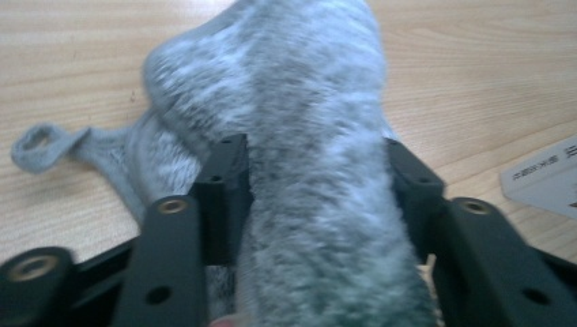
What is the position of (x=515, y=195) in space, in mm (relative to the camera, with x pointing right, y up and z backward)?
(124, -17, -161)

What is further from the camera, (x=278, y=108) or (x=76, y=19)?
(x=76, y=19)

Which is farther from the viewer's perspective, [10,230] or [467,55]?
[467,55]

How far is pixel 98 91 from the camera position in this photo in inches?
5.54

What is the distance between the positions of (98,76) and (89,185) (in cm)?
5.8

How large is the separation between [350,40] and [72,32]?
5.75 inches

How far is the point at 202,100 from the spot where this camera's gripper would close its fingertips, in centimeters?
4.1

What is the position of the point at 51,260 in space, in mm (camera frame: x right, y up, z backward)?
(-48, -19, -59)

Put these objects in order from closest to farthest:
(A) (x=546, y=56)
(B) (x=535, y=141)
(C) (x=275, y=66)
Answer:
1. (C) (x=275, y=66)
2. (B) (x=535, y=141)
3. (A) (x=546, y=56)

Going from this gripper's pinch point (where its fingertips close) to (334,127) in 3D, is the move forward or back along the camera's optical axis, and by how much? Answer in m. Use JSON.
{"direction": "back", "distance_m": 0.024}

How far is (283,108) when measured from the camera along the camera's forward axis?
0.298ft

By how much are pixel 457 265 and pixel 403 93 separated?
0.476 ft

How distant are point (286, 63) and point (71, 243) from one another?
0.341 feet

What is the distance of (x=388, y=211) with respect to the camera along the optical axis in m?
0.075

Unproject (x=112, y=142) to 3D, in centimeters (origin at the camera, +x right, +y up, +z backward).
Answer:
(-7.2, 0.9, -12.0)

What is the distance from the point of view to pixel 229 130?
10.4cm

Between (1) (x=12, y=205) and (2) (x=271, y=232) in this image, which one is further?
(1) (x=12, y=205)

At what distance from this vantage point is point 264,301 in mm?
69

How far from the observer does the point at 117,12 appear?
165mm

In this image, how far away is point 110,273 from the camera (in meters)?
0.063

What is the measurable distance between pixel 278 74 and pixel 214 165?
0.037m

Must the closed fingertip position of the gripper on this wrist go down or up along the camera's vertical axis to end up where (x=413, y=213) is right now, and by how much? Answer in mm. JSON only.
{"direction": "down", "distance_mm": 17}

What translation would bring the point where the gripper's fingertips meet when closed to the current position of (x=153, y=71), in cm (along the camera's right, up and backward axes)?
(-5.7, 3.1, -0.5)

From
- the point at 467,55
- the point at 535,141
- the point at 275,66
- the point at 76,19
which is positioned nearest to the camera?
the point at 275,66

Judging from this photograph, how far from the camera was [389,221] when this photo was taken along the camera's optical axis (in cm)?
7.3

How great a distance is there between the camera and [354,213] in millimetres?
73

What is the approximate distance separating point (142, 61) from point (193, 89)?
0.063 metres
